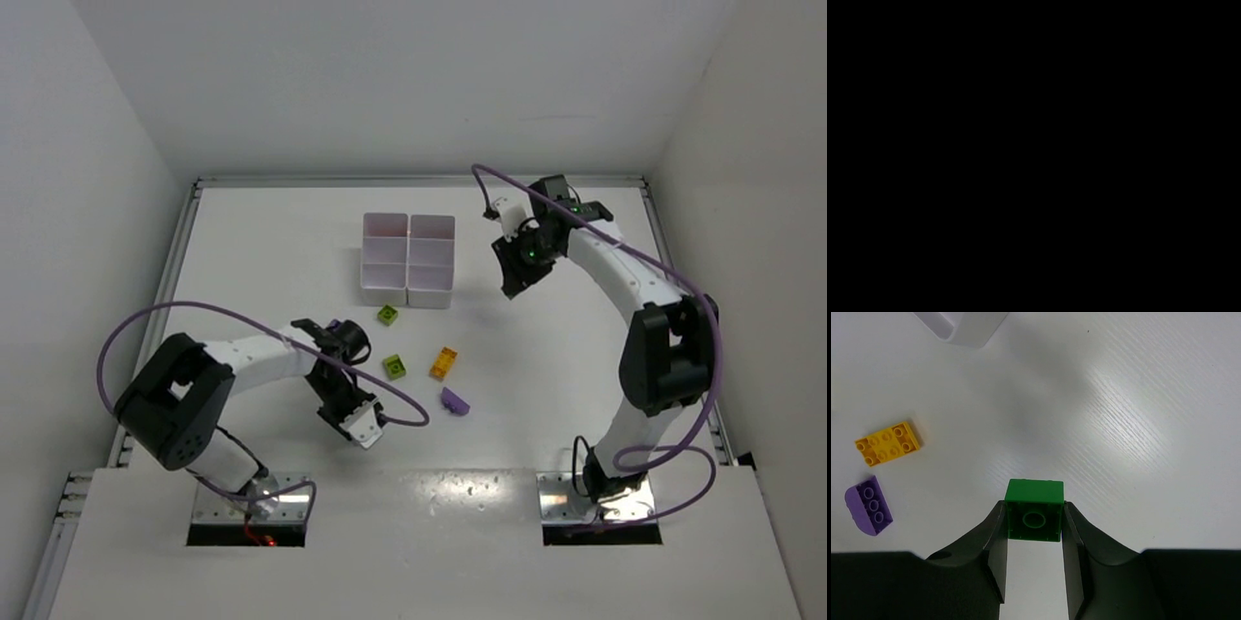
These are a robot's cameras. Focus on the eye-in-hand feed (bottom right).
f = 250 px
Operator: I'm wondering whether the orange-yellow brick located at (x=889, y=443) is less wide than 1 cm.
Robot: no
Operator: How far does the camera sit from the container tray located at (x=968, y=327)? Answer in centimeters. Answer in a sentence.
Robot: From the lens, the container tray located at (x=968, y=327) is about 17.9 cm away.
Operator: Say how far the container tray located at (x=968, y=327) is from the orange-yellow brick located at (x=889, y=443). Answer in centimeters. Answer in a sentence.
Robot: A string stretched from the container tray located at (x=968, y=327) to the orange-yellow brick located at (x=889, y=443) would measure 15.2 cm.
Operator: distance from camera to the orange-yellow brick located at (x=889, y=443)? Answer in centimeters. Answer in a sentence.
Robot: Along the camera's viewing axis, the orange-yellow brick located at (x=889, y=443) is 25.8 cm out.
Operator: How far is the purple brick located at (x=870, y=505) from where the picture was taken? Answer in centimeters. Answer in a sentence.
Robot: The purple brick located at (x=870, y=505) sits 28.4 cm from the camera.
